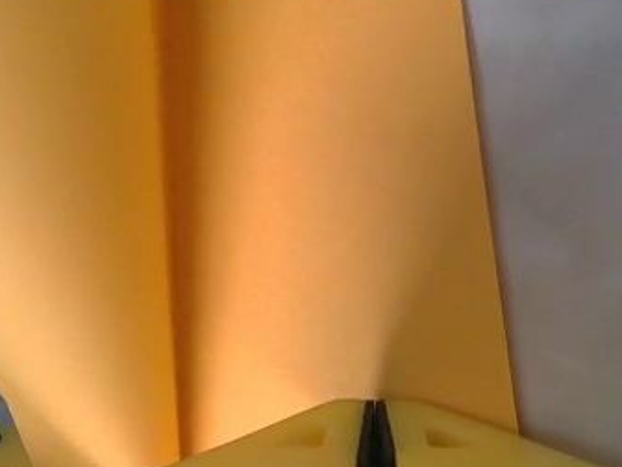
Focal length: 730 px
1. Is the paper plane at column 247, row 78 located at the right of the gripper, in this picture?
no
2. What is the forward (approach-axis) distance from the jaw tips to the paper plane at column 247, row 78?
0.8 inches
